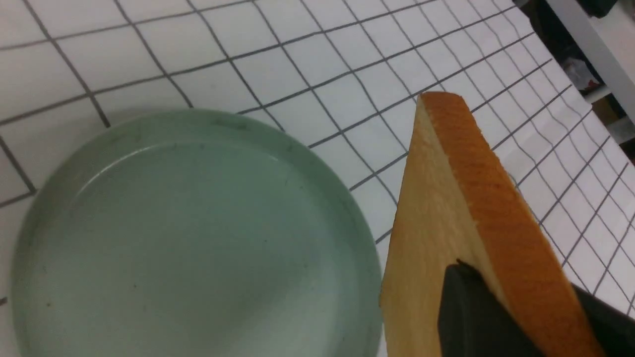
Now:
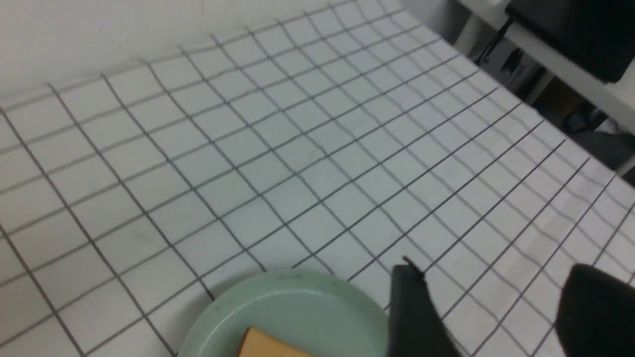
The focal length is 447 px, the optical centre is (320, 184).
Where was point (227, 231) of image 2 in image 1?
[143, 45]
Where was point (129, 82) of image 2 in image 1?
out of view
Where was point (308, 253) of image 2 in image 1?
[257, 103]
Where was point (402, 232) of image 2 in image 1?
[375, 109]
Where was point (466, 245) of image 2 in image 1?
hidden
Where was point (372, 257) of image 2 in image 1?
[337, 128]
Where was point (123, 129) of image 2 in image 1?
out of view
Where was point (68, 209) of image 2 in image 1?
out of view
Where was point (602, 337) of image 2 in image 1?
on the gripper
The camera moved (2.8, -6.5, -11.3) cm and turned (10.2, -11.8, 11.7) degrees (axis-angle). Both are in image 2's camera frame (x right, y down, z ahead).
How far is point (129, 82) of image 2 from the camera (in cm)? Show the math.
Same point in image 1: out of view, so can't triangulate
Estimated depth: about 51.6 cm
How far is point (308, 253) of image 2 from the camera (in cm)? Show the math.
Same point in image 1: (257, 103)
Lens distortion: small
Without the rotation = (257, 103) rotated by (-10.2, 11.8, -11.7) degrees = (343, 188)
Disparity in y = 188 - 253 = -65 px
Pixels from centre = 188 - 184 = 4 px
Depth = (focal length * move down - pixels from centre * move ahead) / disparity = (447 * (-6.5) - 4 * (-11.3)) / (-65) = (-2905.5 - (-45.2)) / (-65) = -2860.3 / (-65) = 44.0 cm
